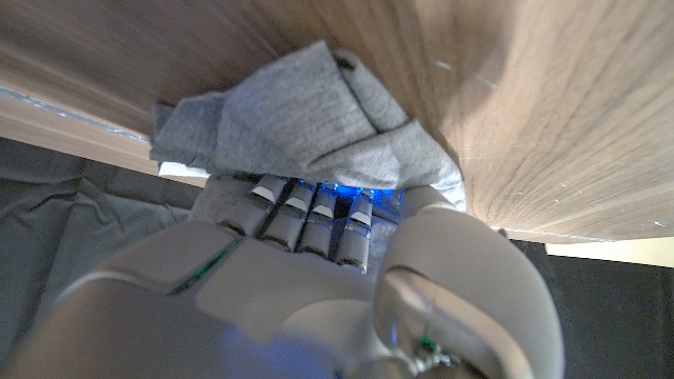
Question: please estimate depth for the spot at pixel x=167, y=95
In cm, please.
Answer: 11.2 centimeters

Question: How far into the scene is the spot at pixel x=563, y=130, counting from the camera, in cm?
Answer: 9.2 centimeters

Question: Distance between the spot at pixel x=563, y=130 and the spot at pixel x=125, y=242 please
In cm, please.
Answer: 54.6 centimeters

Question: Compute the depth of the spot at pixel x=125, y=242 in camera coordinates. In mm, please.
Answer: 396 millimeters

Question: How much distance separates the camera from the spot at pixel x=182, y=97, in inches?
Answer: 4.4 inches

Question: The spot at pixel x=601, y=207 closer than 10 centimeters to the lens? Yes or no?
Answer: No

